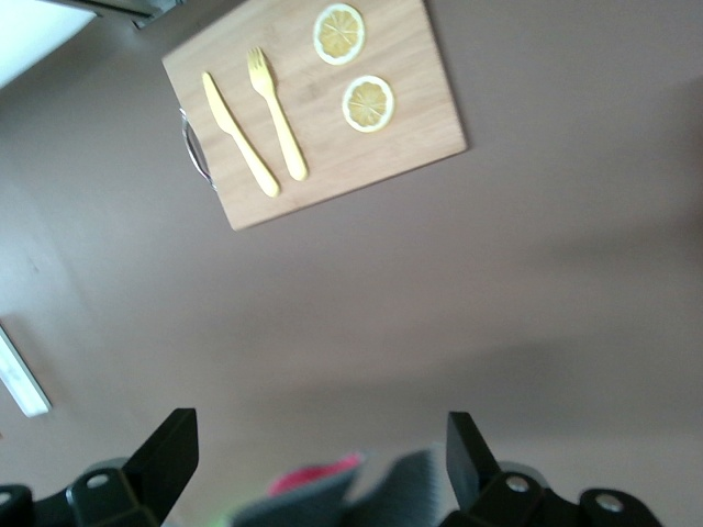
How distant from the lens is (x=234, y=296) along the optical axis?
2.135ft

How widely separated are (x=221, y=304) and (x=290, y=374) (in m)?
0.155

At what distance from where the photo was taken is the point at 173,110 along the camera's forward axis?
0.581 meters

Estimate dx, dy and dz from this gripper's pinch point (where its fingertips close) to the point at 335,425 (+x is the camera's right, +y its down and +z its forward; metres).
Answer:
(-0.018, 0.190, 0.497)

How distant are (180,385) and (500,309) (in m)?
0.584

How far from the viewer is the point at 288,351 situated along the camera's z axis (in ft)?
2.123

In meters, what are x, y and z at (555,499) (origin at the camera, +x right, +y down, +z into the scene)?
(0.050, 0.059, 0.106)

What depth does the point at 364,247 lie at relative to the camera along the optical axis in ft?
1.778

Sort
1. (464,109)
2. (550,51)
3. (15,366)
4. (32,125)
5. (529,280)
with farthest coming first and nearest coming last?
(15,366), (32,125), (529,280), (464,109), (550,51)

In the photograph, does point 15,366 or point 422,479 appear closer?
point 422,479

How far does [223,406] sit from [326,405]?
0.211 metres

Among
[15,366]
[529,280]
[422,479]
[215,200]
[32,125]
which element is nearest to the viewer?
[422,479]

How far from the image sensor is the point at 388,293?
21.69 inches

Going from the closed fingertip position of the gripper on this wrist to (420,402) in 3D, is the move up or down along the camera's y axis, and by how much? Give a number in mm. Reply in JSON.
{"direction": "down", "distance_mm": 131}

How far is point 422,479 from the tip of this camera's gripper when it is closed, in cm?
15.0

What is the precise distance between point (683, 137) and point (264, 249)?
19.27 inches

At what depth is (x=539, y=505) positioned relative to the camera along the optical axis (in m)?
0.097

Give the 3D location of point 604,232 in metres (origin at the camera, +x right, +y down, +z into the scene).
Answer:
(0.258, -0.034, 0.435)

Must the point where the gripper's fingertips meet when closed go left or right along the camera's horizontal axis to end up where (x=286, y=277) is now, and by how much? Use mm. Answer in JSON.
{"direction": "left", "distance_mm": 86}

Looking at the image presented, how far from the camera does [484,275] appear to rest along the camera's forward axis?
49.6 centimetres

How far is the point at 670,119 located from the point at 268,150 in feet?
1.390

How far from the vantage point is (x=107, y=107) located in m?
0.622

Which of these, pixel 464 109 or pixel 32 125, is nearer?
pixel 464 109

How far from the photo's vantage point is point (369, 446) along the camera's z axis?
649 mm

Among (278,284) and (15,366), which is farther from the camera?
(15,366)

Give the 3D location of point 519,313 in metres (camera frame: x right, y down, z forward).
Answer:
(0.193, 0.056, 0.496)

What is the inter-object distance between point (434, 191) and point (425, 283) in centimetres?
11.5
